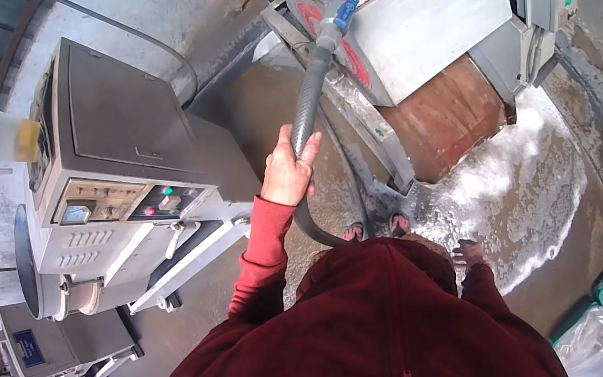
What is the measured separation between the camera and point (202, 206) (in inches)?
35.31

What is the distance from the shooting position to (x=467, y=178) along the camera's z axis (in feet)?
3.877

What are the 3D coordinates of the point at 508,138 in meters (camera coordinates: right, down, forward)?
(1.020, -0.258, 1.097)

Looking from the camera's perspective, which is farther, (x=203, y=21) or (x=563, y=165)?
(x=203, y=21)

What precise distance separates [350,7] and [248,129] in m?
1.185

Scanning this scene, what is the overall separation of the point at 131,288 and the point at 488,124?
1.785m

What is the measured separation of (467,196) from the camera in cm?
116.3

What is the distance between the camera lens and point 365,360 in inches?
7.19

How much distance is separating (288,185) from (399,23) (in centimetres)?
43.0

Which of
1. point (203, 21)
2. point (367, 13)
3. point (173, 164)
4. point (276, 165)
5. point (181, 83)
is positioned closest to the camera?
point (276, 165)

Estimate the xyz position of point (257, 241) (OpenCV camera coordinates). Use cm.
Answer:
(-5.5, 6.6, 34.1)

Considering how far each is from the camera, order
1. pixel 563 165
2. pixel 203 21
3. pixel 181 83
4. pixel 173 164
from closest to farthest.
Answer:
pixel 173 164 → pixel 563 165 → pixel 203 21 → pixel 181 83

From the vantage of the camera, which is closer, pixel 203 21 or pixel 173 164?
pixel 173 164

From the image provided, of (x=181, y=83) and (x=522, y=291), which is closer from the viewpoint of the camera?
(x=522, y=291)

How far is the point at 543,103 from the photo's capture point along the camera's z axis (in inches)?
40.57

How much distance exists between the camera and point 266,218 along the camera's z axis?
336 mm

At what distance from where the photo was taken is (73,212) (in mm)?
458

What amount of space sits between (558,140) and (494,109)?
0.515m

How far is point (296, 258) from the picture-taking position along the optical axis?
4.860 ft

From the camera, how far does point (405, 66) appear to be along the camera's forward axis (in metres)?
0.558

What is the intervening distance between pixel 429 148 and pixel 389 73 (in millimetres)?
553

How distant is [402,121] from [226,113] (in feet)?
3.506

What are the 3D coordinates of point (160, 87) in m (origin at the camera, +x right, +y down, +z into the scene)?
(-0.507, -0.359, 0.864)
